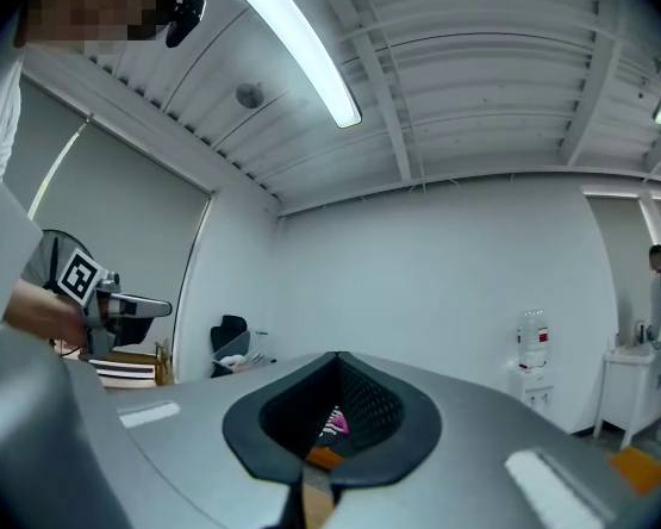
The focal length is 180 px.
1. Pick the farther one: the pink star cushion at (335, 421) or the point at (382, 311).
point at (382, 311)
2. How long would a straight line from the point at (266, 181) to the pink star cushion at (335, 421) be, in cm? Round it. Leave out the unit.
274
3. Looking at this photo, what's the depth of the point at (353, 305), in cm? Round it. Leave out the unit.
183
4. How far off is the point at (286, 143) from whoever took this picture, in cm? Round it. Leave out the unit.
167
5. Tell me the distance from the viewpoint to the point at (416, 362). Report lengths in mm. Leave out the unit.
1362
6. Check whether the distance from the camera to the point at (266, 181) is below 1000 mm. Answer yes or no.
no
